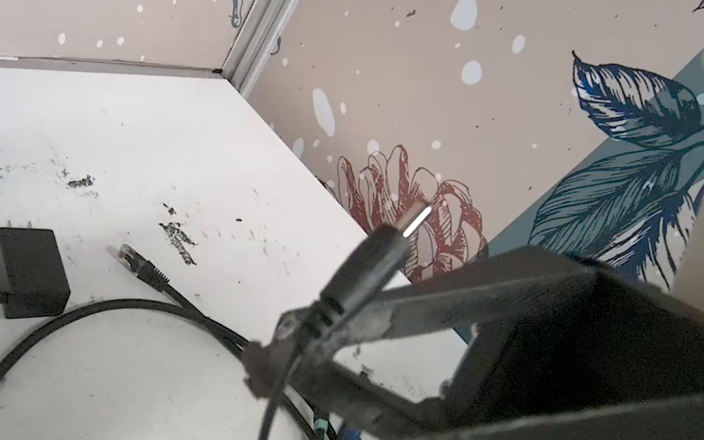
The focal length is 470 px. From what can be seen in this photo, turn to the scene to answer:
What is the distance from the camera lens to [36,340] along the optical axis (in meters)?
0.244

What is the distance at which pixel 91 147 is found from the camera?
40.1 cm

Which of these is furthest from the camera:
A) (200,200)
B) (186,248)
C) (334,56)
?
(334,56)

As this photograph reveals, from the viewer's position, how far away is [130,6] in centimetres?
53.9

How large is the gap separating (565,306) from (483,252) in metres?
0.536

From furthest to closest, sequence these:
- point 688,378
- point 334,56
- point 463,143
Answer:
point 334,56, point 463,143, point 688,378

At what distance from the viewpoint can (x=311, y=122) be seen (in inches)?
28.56

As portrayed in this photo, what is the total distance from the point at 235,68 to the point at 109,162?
0.374m

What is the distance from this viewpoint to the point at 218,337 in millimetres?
348

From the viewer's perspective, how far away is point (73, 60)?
1.682ft

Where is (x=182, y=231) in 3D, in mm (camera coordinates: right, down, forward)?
(-151, 9, 405)

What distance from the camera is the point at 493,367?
0.430 ft

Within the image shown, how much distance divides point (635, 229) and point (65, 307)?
570 mm

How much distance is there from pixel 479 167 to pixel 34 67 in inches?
20.03

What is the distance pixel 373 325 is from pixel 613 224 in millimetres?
552

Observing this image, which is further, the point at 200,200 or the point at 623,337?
the point at 200,200

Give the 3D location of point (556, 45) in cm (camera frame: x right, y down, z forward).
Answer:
(20.3, -16.5, 59.2)

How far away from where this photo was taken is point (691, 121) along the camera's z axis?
0.557 metres

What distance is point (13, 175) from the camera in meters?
0.322

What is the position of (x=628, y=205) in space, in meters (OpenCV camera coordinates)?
(0.280, -0.008, 0.588)

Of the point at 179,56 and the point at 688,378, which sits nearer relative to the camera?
the point at 688,378

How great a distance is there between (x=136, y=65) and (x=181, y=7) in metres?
0.086

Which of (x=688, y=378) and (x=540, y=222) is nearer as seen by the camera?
(x=688, y=378)
